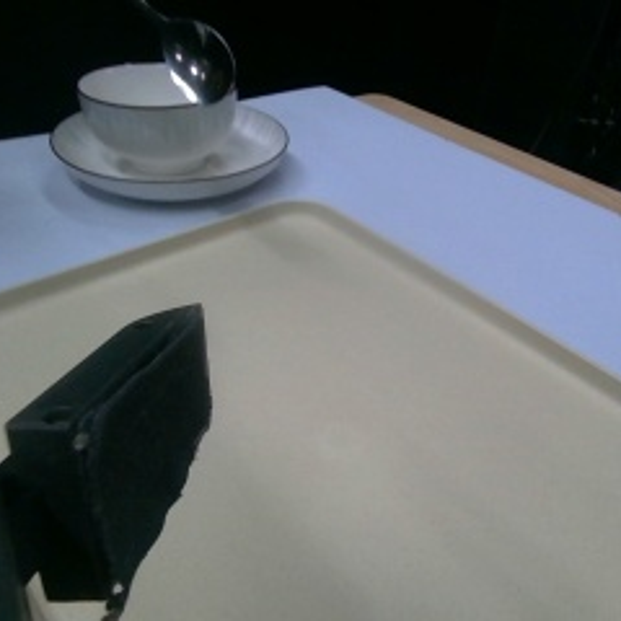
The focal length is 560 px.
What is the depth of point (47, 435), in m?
0.061
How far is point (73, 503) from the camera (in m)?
0.063
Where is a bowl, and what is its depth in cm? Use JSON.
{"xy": [159, 133], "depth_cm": 39.6}
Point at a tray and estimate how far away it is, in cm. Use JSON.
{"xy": [441, 477], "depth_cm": 25.0}
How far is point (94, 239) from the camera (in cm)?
37.3
